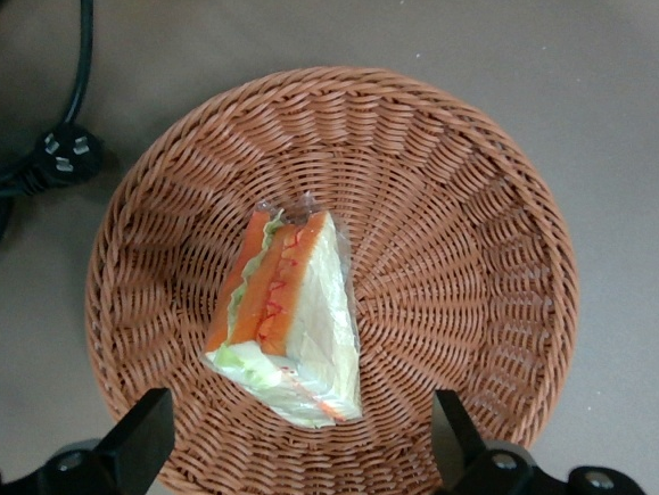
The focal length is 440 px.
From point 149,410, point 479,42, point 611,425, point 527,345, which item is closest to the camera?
point 149,410

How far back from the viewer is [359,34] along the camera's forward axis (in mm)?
297

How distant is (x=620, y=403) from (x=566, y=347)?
121 millimetres

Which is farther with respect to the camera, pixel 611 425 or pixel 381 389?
pixel 611 425

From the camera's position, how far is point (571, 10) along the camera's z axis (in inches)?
11.85

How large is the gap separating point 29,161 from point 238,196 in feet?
0.422

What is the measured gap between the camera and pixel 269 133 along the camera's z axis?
0.894 ft

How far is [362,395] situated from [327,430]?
3.7 centimetres

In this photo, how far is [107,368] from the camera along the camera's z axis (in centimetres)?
26.1

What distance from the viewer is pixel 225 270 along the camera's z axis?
0.956ft

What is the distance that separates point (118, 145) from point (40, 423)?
20.7cm

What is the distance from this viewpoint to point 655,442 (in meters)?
0.336

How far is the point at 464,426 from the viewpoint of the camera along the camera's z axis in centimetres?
12.0

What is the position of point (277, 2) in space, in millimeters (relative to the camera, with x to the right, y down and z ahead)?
(-34, -161, 293)

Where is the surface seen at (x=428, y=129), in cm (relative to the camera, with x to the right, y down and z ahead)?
(5.9, -7.0, 26.2)

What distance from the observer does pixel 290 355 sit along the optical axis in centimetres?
18.1

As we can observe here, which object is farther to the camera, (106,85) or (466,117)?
(106,85)
